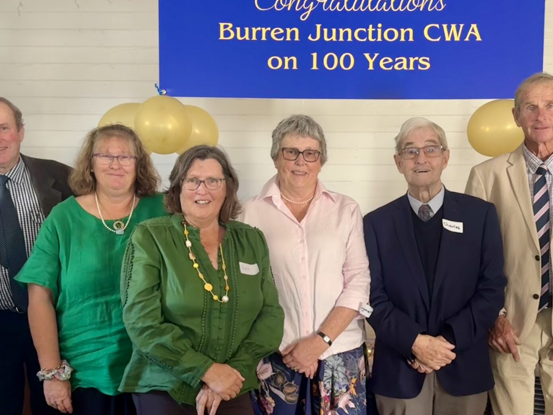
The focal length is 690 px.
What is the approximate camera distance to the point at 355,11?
3.66 m

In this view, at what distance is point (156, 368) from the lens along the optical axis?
2.22 m

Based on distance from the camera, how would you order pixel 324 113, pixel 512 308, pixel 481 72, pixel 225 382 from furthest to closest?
pixel 324 113, pixel 481 72, pixel 512 308, pixel 225 382

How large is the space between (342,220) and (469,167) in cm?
275

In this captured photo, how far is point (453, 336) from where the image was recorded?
243cm

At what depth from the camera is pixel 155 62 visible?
16.9ft

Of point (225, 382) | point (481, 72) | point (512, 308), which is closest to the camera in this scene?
point (225, 382)

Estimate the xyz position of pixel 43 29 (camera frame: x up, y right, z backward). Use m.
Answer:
(1.27, -1.68, -5.15)

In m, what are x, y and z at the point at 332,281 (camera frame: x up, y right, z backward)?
(-0.27, 0.20, -2.51)

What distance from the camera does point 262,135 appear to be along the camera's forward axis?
513 centimetres

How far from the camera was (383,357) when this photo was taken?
8.24 feet

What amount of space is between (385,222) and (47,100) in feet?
11.2

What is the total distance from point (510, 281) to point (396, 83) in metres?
1.37

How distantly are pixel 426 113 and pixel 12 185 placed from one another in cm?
317

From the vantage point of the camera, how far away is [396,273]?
8.28ft

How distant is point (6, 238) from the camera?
2.77 m

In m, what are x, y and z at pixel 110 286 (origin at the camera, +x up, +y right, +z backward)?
(-0.27, -0.57, -2.38)

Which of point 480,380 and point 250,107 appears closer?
point 480,380

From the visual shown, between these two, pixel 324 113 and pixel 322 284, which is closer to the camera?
pixel 322 284

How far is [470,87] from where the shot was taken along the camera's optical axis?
3606mm

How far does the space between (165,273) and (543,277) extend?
1.43 m

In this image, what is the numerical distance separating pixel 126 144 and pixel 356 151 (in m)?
2.88

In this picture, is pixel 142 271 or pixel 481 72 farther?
pixel 481 72
